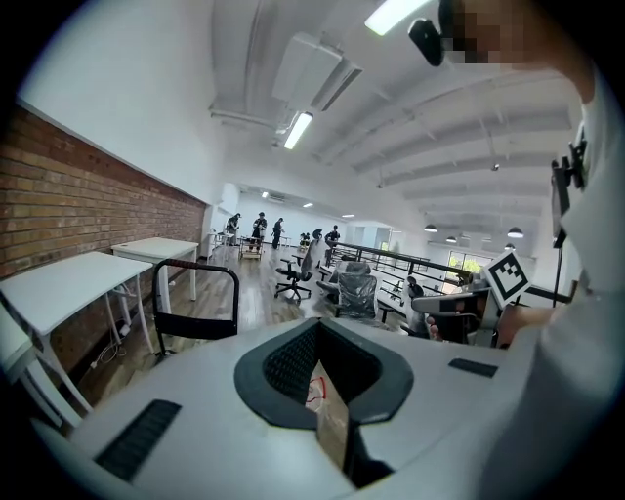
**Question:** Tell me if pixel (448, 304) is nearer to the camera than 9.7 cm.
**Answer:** No

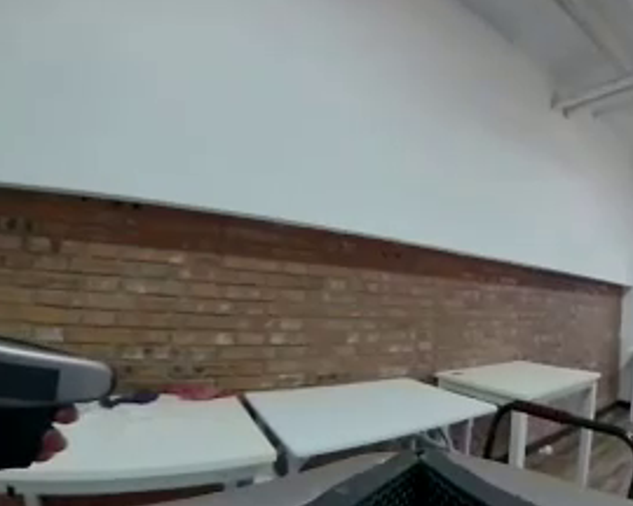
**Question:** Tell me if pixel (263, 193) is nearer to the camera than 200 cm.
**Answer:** Yes

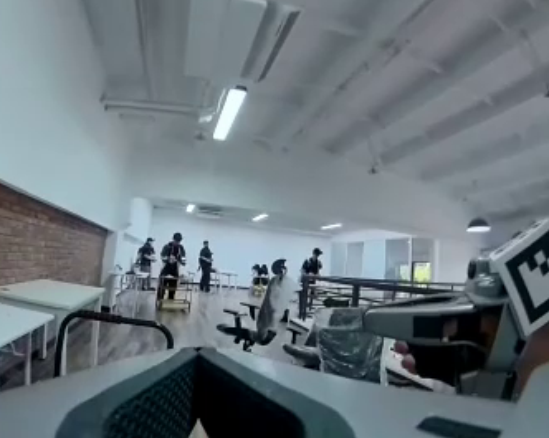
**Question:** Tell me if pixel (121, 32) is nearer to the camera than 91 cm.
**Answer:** No

